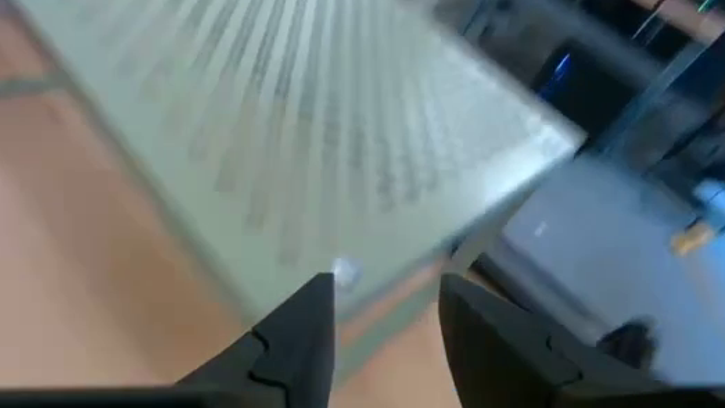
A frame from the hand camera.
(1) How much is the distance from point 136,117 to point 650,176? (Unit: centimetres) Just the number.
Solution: 337.3
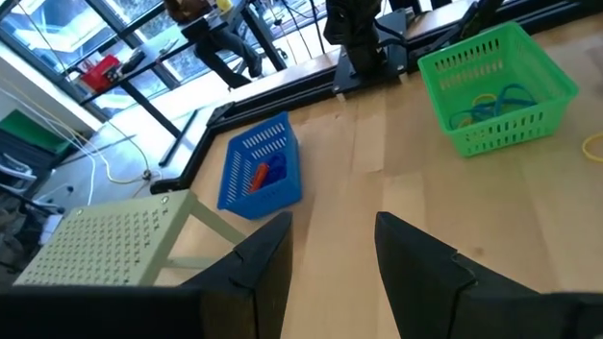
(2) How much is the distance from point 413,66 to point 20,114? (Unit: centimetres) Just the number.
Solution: 452.7
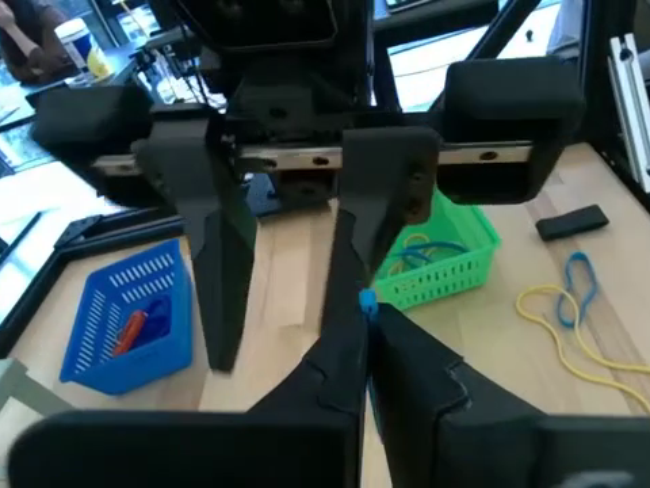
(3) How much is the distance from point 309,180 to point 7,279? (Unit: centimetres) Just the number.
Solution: 277.2
